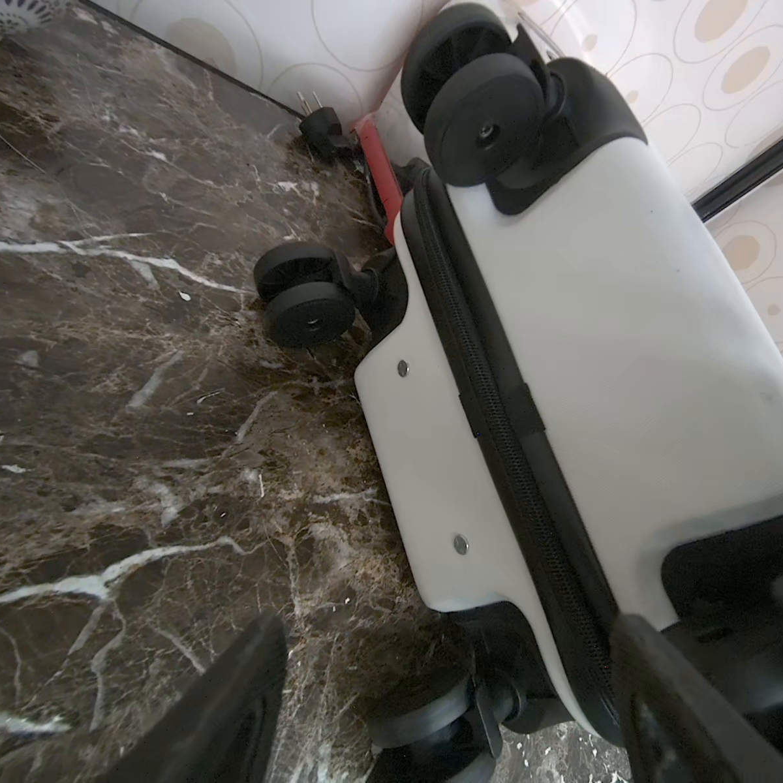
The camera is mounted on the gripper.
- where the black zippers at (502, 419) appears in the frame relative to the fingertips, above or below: Above
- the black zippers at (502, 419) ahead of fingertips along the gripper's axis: 13 centimeters
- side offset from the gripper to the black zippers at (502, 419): Right: 3 centimeters
